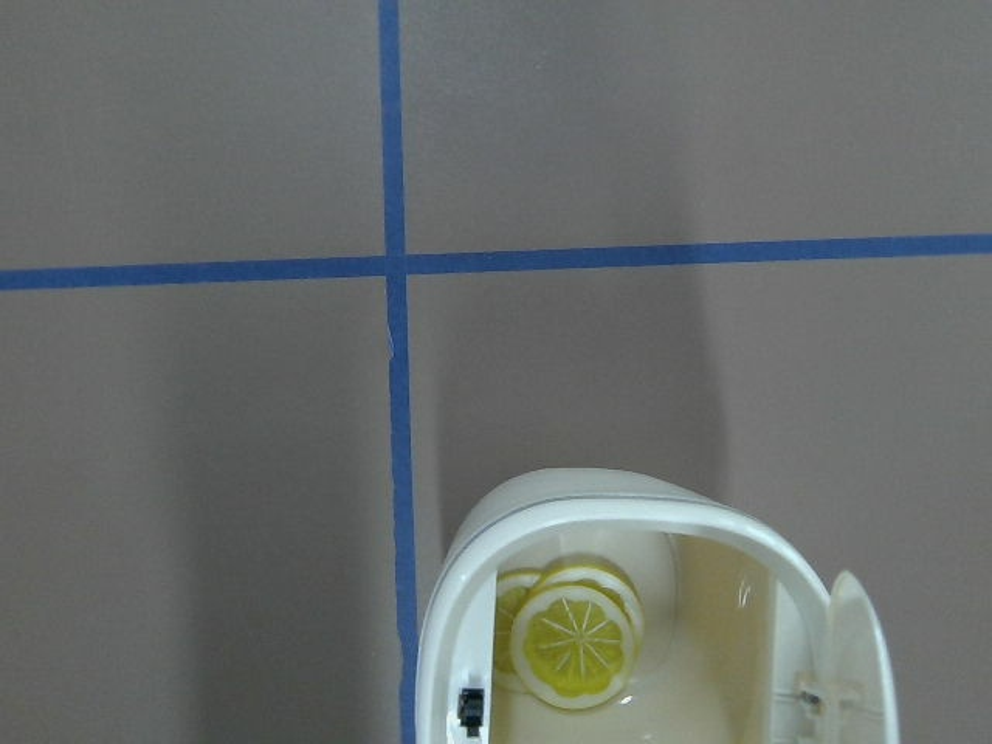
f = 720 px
The camera is separated from the lemon at pixel (574, 647) by 335 mm.
The physical width of the lemon at pixel (574, 647) comes out to 58 mm.
